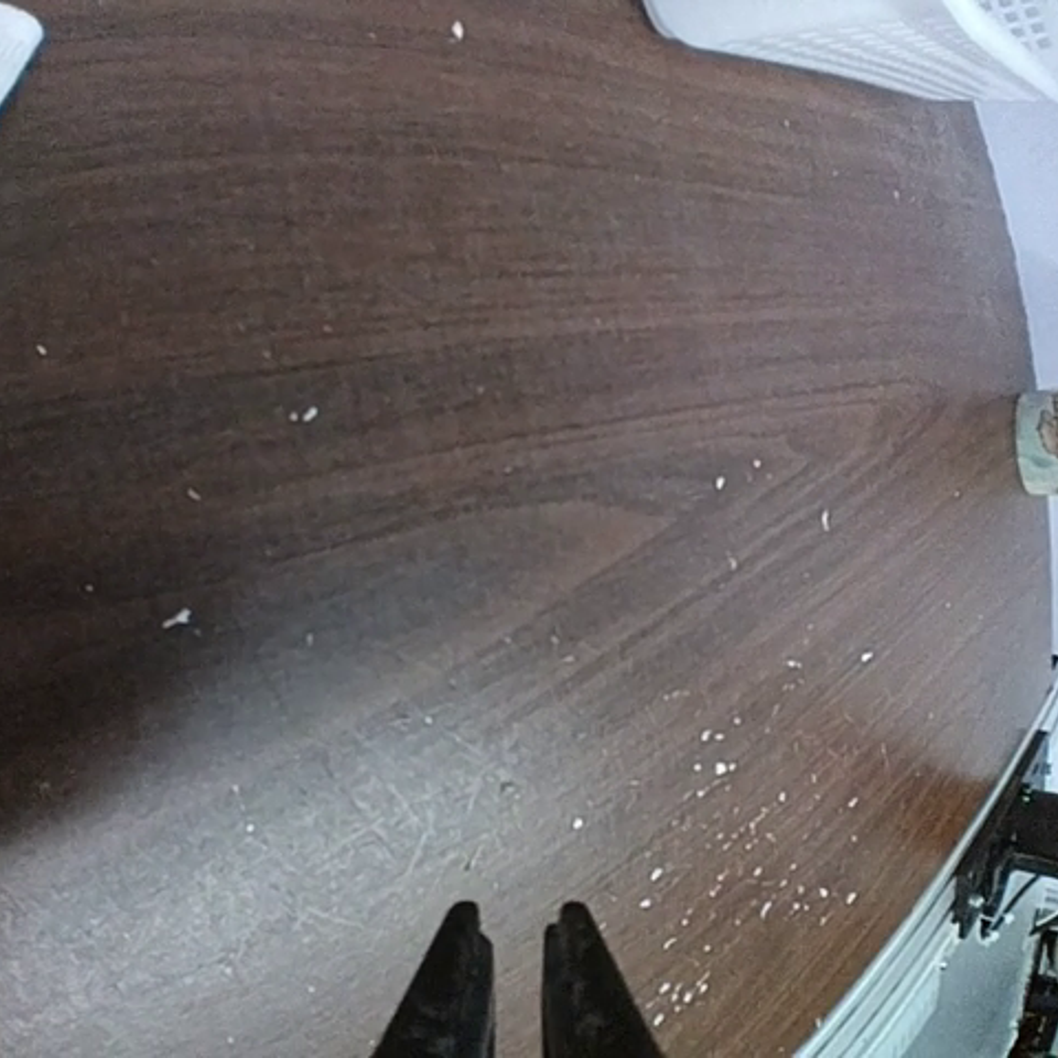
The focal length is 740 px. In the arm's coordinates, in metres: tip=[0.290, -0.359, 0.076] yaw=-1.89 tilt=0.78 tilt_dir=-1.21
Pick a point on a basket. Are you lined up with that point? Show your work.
Basket: pixel (935, 49)
Where the gripper would land, going straight down: (324, 810)
Offset right in the picture: about 0.163 m
Offset up in the picture: about 0.227 m
Picture right, in the arm's axes = (cos(yaw), sin(yaw)) = (cos(-1.89), sin(-1.89)) = (-0.314, -0.949)
Picture up, in the arm's axes = (-sin(yaw), cos(yaw)) = (0.949, -0.314)
Move = offset right * picture right + offset up * picture up = 0.163 * (-0.314, -0.949) + 0.227 * (0.949, -0.314) = (0.164, -0.226) m
New position = tip + move = (0.290, -0.359) + (0.164, -0.226) = (0.454, -0.585) m
Length of the move = sqrt(0.164^2 + (-0.226)^2) = 0.279 m
Lined up (within 0.02 m)? 0.279 >= 0.02, so no
